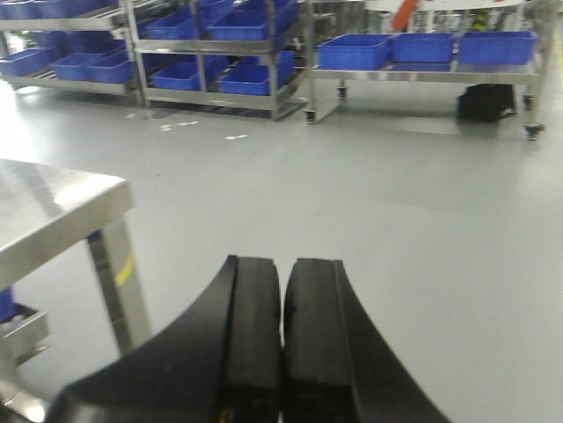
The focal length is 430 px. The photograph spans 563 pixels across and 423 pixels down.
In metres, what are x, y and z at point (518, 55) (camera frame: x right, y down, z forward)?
(1.518, -0.843, 2.687)

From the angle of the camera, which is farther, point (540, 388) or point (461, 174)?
point (461, 174)

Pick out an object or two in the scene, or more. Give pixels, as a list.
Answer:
- shiny steel table (52, 207)

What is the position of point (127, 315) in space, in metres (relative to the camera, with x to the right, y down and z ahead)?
(-0.184, 0.157, 0.563)

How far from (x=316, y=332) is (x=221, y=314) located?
21 mm

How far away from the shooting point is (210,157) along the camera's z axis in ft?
8.64

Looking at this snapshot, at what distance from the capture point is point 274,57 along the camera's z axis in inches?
117.11

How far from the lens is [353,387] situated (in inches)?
2.90

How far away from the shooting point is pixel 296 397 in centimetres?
7.6

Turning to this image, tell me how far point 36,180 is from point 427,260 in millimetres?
1353

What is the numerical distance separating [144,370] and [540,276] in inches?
66.19

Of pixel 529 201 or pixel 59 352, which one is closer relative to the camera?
pixel 59 352

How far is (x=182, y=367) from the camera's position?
74 millimetres

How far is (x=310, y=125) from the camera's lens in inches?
118.64

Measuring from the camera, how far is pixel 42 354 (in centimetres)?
131.1

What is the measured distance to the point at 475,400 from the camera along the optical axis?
1073 mm

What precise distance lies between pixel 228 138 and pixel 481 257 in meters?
1.80

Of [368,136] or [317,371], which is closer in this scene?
[317,371]
